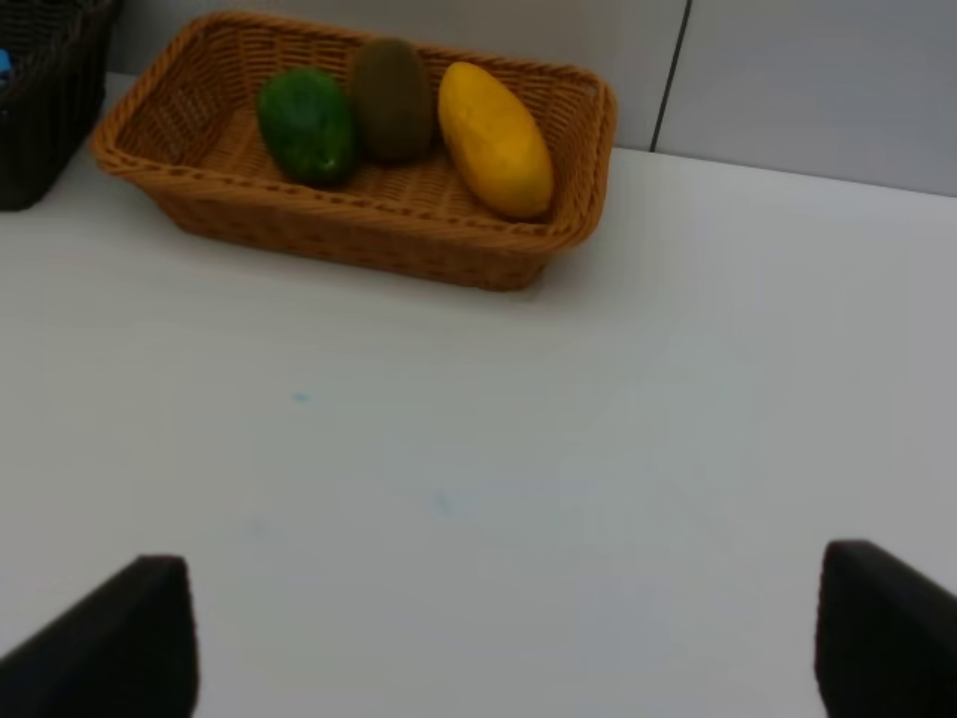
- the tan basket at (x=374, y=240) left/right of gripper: Left.
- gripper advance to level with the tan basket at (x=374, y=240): 0.425 meters.
